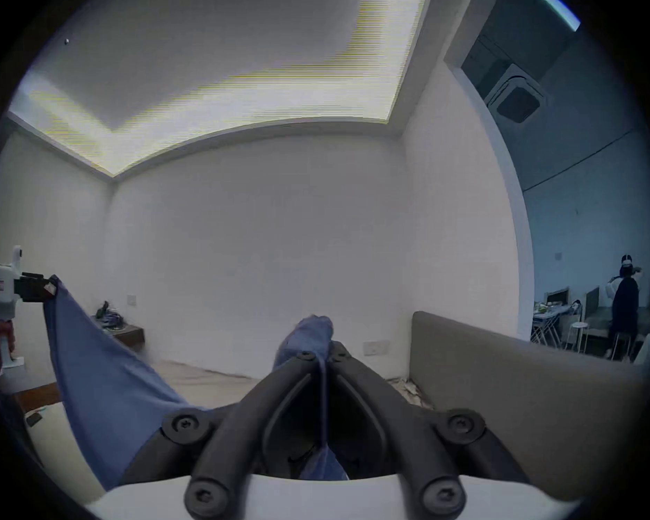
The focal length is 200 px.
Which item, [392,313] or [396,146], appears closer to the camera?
[392,313]

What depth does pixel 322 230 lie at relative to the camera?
131.4 centimetres

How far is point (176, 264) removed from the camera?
130.4 cm

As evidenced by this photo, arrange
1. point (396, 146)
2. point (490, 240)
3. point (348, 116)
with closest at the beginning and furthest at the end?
1. point (490, 240)
2. point (348, 116)
3. point (396, 146)

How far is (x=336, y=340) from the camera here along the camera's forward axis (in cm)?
124.2

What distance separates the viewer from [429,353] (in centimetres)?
91.3

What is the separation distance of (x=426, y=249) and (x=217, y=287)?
1.448 m

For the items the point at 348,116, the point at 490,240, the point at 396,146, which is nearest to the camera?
the point at 490,240

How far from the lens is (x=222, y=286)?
1283 mm

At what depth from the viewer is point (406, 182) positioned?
1.344 metres

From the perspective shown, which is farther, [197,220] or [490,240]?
[197,220]

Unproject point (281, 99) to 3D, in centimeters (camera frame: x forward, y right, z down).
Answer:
(106.5, -30.2, -112.5)

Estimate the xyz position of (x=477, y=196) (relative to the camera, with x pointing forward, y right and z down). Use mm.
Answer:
(646, 639, -269)

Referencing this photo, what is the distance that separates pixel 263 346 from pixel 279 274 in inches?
20.23

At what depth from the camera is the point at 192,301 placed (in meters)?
1.273

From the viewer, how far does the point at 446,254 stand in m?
0.924

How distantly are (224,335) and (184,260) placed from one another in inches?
26.25

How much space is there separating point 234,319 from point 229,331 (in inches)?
4.11

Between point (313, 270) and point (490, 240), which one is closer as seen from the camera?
point (490, 240)

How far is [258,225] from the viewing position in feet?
4.341

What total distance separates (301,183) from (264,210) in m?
0.330

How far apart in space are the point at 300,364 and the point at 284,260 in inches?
48.70

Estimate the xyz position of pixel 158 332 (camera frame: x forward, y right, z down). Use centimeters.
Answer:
(124.5, -145.5, 62.4)
